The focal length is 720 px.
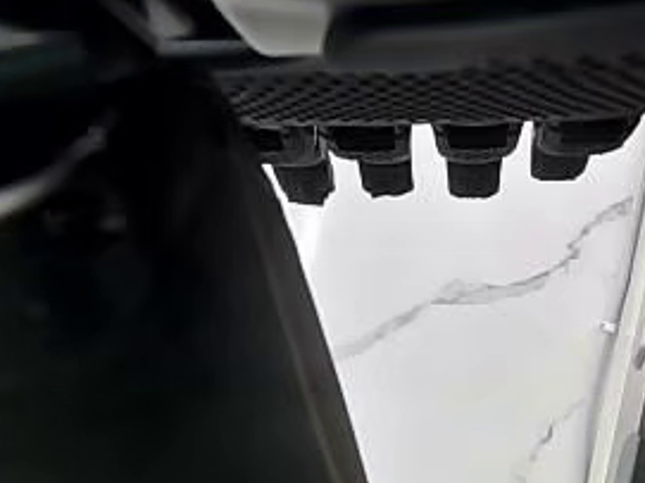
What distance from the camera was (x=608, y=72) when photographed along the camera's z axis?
6.4 cm

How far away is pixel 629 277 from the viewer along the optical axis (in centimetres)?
47.7

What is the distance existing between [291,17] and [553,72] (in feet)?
0.079

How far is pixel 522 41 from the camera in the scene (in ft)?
0.184

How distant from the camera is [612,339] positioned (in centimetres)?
47.1

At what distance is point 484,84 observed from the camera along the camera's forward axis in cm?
6.8

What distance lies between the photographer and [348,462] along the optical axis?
6.5cm

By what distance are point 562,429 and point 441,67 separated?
18.09 inches

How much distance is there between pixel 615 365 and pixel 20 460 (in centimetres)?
47.2

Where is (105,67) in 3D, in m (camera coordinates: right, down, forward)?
(-0.014, -0.012, 0.054)

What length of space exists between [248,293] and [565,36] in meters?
0.032

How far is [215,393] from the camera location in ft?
0.180

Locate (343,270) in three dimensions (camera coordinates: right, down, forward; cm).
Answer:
(1.6, 2.2, 53.8)

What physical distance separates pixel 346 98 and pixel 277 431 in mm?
36

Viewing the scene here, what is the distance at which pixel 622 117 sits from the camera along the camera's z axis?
0.286 feet

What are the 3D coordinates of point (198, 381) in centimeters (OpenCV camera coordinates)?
(-0.9, 1.0, 5.4)

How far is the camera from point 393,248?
530 mm
